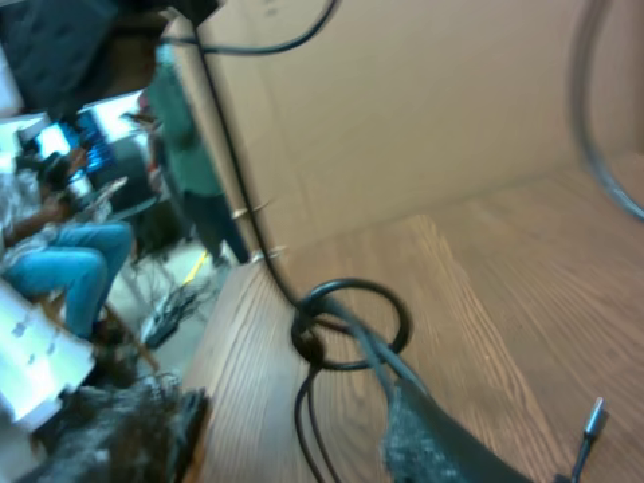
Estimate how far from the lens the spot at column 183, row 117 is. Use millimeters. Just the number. 2102
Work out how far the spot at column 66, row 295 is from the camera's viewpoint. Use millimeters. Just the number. 1603
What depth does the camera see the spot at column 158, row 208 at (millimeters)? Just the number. 3592
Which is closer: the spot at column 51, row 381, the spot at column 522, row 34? spot at column 51, row 381
